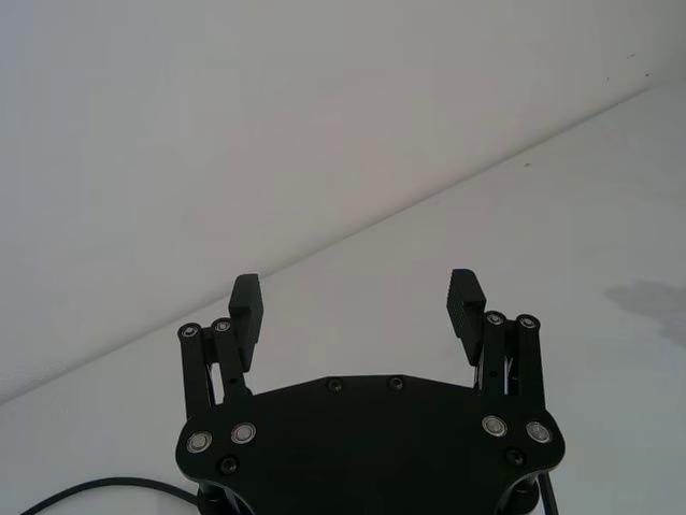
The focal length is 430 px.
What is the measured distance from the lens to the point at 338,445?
0.108 metres

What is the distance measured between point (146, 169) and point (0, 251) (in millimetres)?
144

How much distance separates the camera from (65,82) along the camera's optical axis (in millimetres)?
345

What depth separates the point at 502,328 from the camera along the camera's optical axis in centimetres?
15.3

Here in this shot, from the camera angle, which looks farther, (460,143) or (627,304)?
(460,143)

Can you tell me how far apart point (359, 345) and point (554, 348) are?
6.96 inches

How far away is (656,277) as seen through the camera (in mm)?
388

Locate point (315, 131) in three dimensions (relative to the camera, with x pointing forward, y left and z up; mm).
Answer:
(477, 31, 142)

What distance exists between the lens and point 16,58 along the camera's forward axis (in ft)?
1.070

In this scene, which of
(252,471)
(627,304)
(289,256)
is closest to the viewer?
(252,471)

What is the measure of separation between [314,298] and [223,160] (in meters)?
0.181

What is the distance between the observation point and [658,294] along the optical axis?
37.6 centimetres

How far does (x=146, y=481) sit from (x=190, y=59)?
0.381m

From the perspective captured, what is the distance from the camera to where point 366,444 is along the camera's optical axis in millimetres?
108

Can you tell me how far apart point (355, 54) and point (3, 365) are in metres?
0.486

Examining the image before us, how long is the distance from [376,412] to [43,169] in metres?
0.374

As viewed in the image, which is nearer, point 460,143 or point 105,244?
point 105,244

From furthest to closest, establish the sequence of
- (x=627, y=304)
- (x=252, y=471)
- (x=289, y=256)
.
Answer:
(x=289, y=256)
(x=627, y=304)
(x=252, y=471)

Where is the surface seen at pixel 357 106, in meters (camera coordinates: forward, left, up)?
(0.484, -0.017, 0.173)

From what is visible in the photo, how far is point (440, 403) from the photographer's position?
0.118 meters

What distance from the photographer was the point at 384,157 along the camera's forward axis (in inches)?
21.14

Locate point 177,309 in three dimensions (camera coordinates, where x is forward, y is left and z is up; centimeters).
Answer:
(49.1, 19.1, -6.0)
